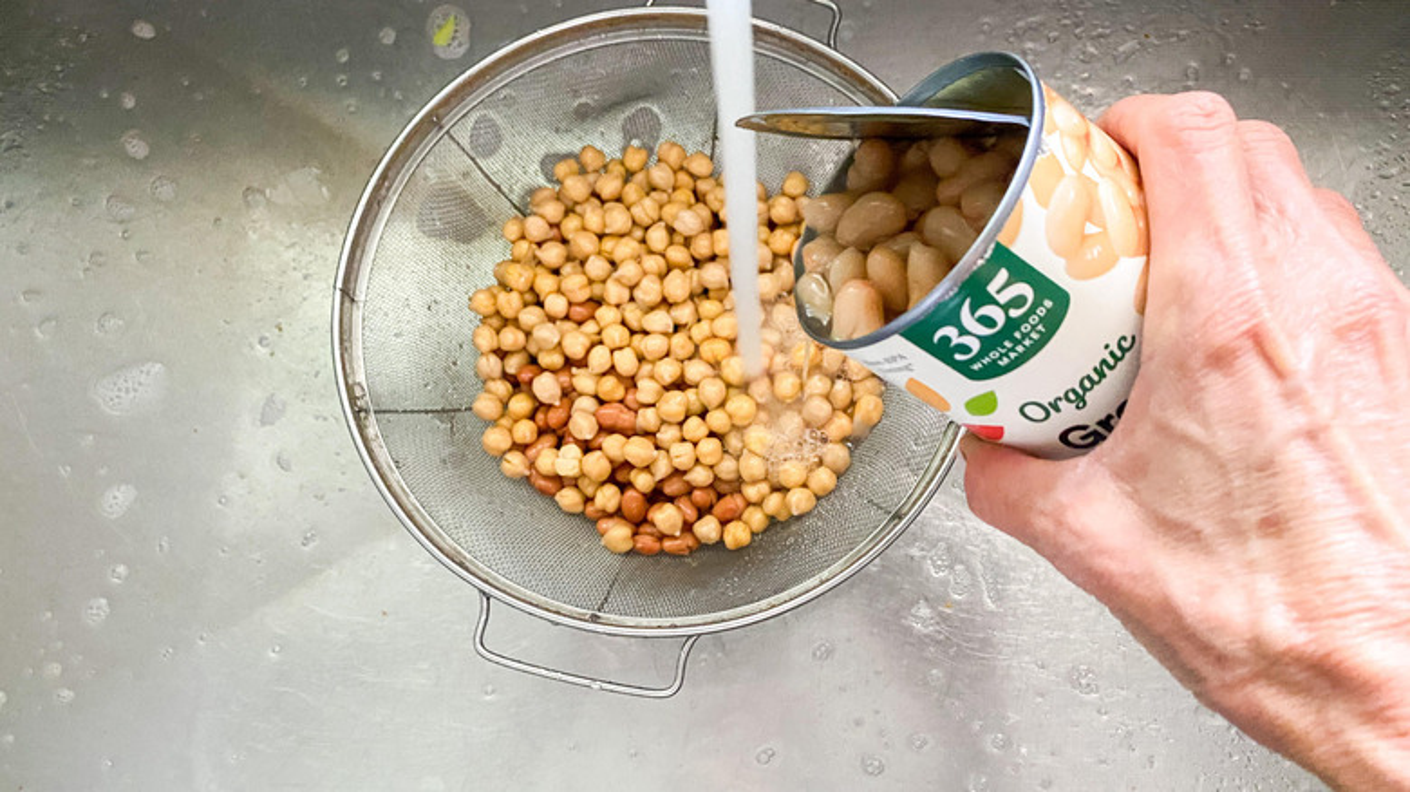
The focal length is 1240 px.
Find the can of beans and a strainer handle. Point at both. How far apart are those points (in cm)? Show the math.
Can of beans: at (1002, 270), depth ~ 25.2 cm
Strainer handle: at (572, 675), depth ~ 47.1 cm
Difference in the image plane ~ 17.1 cm
Depth difference = 47.1 - 25.2 = 21.9 cm
Total distance = sqrt(difference in the image plane**2 + depth difference**2) = sqrt(17.1**2 + 21.9**2) = 27.8 cm
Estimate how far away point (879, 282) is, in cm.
29.3
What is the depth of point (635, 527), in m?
0.485
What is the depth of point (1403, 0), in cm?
51.0
